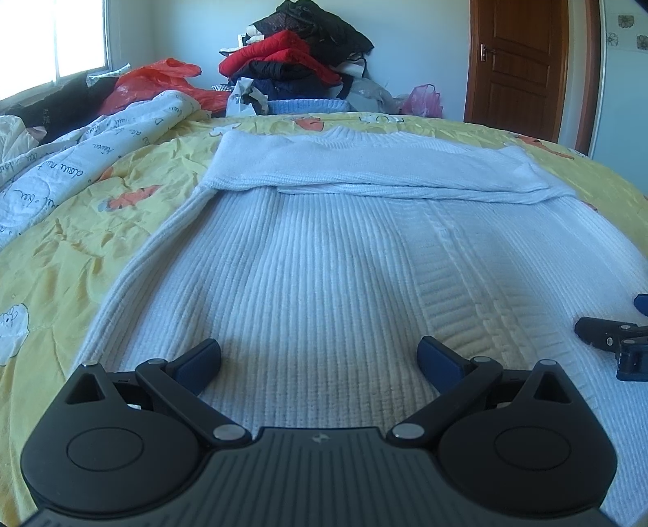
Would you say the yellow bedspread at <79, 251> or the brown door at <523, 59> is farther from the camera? brown door
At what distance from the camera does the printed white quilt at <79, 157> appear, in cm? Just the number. 33.9
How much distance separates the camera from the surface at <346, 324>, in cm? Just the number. 15.4
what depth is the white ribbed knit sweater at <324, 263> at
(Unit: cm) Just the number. 19.4
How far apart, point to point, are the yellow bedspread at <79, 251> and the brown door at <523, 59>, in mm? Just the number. 2735
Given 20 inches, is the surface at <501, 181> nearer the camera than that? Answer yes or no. yes
